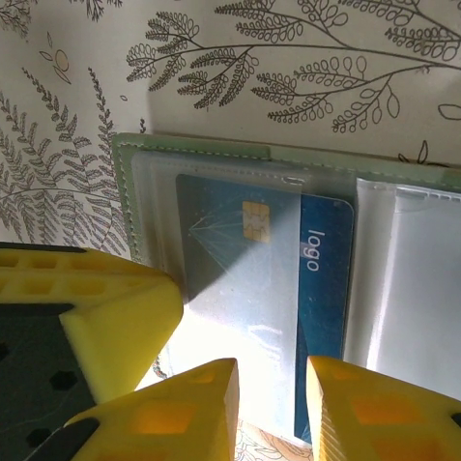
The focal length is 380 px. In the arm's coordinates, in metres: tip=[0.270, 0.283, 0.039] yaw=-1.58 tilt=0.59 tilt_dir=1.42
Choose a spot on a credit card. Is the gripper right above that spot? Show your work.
Credit card: pixel (324, 290)
Going straight down, the gripper lands at: (312, 331)
Offset right in the picture ≈ 0.003 m
Offset up in the picture ≈ 0.015 m
Picture right, in the arm's axes = (cos(yaw), sin(yaw)) = (cos(-1.58), sin(-1.58)) = (-0.009, -1.000)
Picture up, in the arm's axes = (-sin(yaw), cos(yaw)) = (1.000, -0.009)
Move = offset right × picture right + offset up × picture up = 0.003 × (-0.009, -1.000) + 0.015 × (1.000, -0.009) = (0.015, -0.003) m
Goal = tip + move = (0.270, 0.283) + (0.015, -0.003) = (0.285, 0.280) m
Distance to move = √(0.015² + (-0.003)²) = 0.015 m
Lined up (within 0.02 m)? 0.015 < 0.02, so yes
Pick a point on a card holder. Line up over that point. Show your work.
Card holder: pixel (197, 151)
Going straight down, the gripper lands at: (312, 331)
Offset right in the picture ≈ -0.041 m
Offset up in the picture ≈ 0.050 m
Picture right, in the arm's axes = (cos(yaw), sin(yaw)) = (cos(-1.58), sin(-1.58)) = (-0.009, -1.000)
Picture up, in the arm's axes = (-sin(yaw), cos(yaw)) = (1.000, -0.009)
Move = offset right × picture right + offset up × picture up = -0.041 × (-0.009, -1.000) + 0.050 × (1.000, -0.009) = (0.050, 0.041) m
Goal = tip + move = (0.270, 0.283) + (0.050, 0.041) = (0.320, 0.324) m
Distance to move = √(0.050² + 0.041²) = 0.065 m
Lined up already (within 0.02 m)? 0.065 ≥ 0.02, so no
